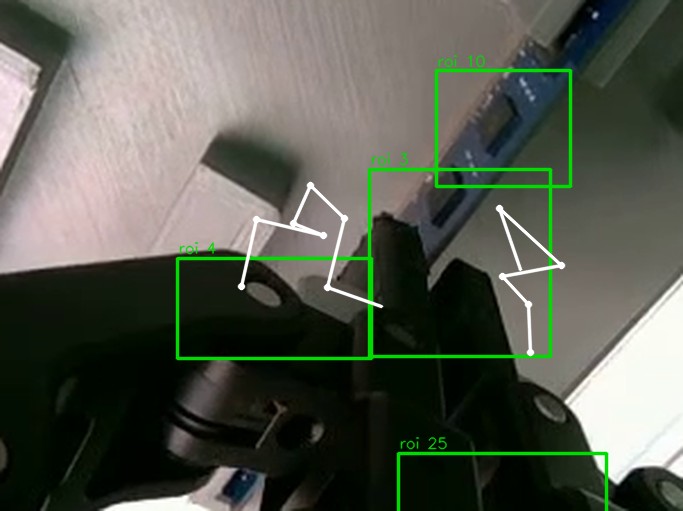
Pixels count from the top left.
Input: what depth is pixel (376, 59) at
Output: 164 mm
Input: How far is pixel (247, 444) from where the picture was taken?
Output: 111 mm
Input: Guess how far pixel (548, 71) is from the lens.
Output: 142 mm
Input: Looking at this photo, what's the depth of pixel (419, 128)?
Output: 169 mm
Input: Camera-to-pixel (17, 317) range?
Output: 92 mm
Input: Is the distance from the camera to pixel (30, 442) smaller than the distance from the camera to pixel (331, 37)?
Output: yes
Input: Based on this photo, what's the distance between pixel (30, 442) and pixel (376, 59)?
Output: 106 mm
